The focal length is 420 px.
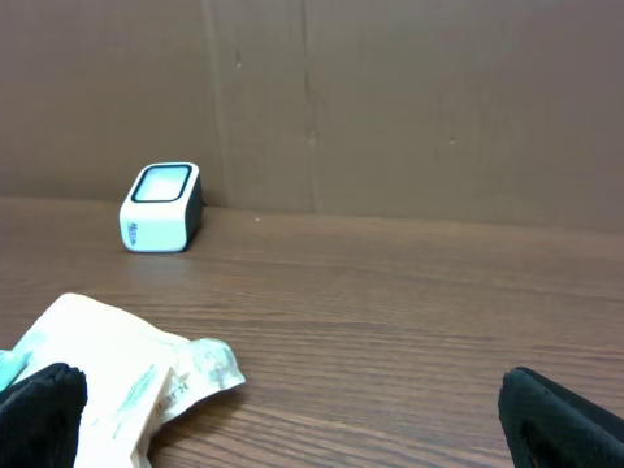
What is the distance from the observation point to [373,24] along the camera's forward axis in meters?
0.53

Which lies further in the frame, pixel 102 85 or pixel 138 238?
pixel 102 85

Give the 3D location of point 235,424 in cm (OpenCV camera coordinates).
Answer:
(-5.6, 14.0, 30.9)

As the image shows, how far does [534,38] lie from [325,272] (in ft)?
1.20

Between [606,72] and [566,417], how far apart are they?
55.3cm

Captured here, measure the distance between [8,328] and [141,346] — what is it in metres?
0.20

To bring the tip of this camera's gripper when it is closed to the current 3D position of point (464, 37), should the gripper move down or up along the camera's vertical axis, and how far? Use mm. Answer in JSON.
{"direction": "up", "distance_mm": 272}

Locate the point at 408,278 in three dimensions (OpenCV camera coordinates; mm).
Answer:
(108, 50, 478)

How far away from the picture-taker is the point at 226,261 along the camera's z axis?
53.0 cm

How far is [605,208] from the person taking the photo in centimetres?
55.3

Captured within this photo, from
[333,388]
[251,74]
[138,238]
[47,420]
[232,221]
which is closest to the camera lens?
[47,420]

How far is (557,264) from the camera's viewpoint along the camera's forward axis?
491 mm

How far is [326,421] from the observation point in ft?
1.01

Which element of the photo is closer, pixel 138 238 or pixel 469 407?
pixel 469 407

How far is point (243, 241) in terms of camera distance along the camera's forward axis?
1.912 feet

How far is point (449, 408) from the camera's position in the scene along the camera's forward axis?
31.4 centimetres

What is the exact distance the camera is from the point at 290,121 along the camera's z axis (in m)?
0.61

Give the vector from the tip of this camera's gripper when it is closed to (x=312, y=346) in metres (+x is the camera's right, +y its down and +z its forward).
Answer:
(0.003, 0.067, 0.287)

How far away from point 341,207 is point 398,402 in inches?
14.58

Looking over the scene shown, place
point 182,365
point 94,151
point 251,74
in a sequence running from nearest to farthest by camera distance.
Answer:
1. point 182,365
2. point 251,74
3. point 94,151

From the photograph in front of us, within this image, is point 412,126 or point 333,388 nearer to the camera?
point 333,388

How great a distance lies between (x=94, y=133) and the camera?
2.360ft

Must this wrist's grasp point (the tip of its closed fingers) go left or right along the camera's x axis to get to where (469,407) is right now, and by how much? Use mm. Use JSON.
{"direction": "right", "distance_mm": 120}

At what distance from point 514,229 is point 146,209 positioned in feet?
1.61

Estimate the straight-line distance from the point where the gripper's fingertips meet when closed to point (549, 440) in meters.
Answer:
0.05

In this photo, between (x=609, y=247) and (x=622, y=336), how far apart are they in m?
0.18

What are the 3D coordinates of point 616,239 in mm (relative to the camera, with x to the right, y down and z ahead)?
(383, 7, 537)
